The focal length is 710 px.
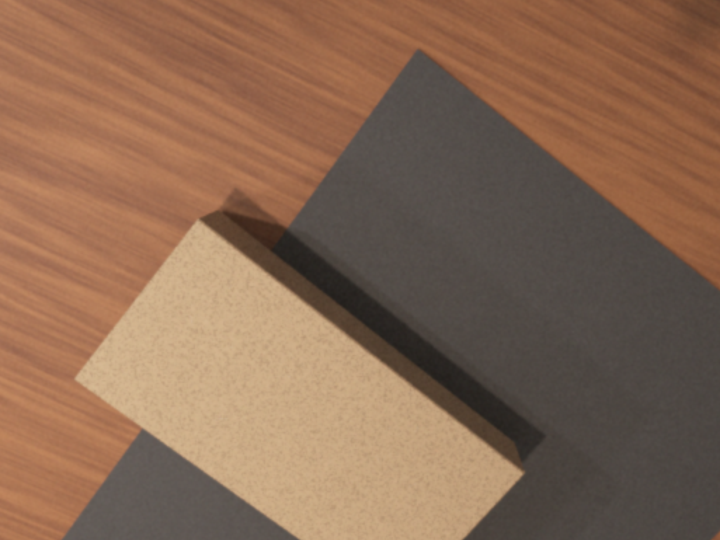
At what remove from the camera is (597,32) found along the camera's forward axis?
0.372 meters

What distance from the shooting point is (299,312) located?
1.209 ft

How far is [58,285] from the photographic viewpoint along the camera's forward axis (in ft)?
1.367

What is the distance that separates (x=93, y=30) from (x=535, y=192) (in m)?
0.248

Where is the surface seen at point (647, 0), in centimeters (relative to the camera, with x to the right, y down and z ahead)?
(15.1, -14.1, 36.7)

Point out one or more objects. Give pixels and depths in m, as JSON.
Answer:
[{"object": "box", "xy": [302, 410], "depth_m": 0.379}]

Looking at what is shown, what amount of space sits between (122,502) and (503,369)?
9.52 inches

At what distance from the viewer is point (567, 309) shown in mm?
400

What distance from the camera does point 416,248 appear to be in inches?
15.71

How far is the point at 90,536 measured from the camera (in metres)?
0.446

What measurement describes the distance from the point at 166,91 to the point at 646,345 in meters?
0.302

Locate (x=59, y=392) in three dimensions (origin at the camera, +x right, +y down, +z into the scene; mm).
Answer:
(-173, 71, 429)

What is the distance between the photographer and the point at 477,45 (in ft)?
1.237

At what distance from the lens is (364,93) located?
0.386 m
